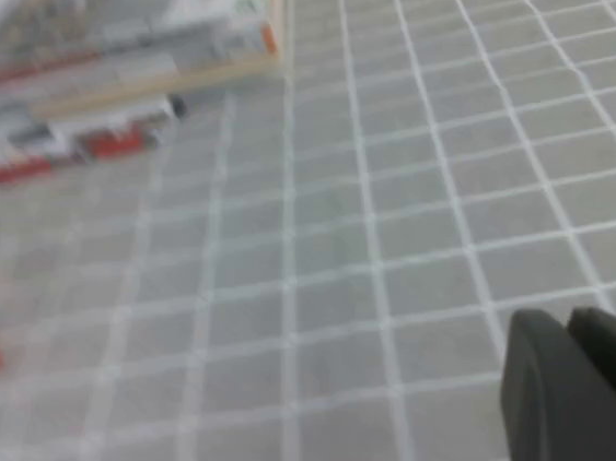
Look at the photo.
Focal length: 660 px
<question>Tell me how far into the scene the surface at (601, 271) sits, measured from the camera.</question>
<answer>The depth of the surface at (601, 271) is 31.1 cm.</answer>
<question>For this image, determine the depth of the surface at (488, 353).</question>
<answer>From where the picture was taken, the surface at (488, 353) is about 30.7 cm away.</answer>
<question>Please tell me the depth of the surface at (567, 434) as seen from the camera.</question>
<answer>The photo places the surface at (567, 434) at a depth of 7.1 cm.</answer>
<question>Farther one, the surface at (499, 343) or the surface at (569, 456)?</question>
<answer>Of the surface at (499, 343) and the surface at (569, 456), the more distant from the viewpoint is the surface at (499, 343).</answer>
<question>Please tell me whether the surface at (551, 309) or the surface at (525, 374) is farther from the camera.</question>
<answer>Of the surface at (551, 309) and the surface at (525, 374), the one farther from the camera is the surface at (551, 309).</answer>
